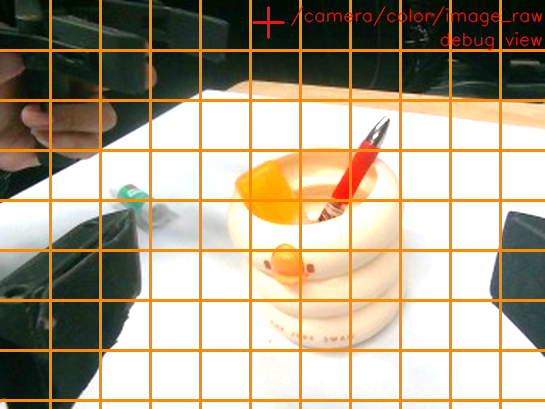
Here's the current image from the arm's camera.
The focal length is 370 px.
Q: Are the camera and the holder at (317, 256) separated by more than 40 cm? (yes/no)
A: no
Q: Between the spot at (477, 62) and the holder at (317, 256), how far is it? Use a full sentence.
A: The distance from the holder at (317, 256) to the spot at (477, 62) is 193.6 cm.
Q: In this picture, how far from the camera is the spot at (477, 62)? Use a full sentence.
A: The z-distance from the camera to the spot at (477, 62) is 171.8 cm.
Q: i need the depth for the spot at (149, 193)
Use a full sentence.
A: In camera coordinates, the spot at (149, 193) has a depth of 44.4 cm.
